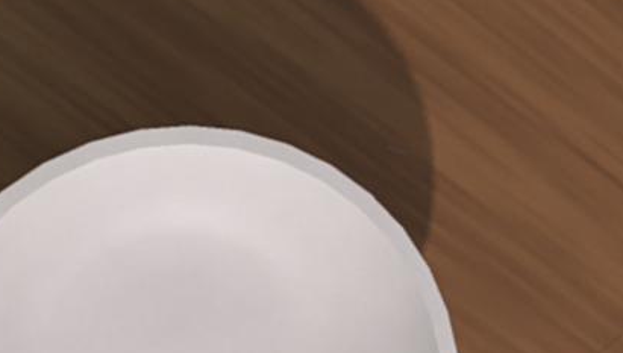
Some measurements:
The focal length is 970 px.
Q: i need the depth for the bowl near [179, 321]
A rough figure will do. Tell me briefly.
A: The depth of the bowl near [179, 321] is 185 mm.
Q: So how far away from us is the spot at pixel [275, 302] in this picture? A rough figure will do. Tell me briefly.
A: The depth of the spot at pixel [275, 302] is 189 mm.
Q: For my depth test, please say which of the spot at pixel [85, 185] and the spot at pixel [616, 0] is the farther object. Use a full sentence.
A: Of the spot at pixel [85, 185] and the spot at pixel [616, 0], the more distant from the viewpoint is the spot at pixel [616, 0].
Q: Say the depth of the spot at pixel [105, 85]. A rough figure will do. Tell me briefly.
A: The depth of the spot at pixel [105, 85] is 180 mm.
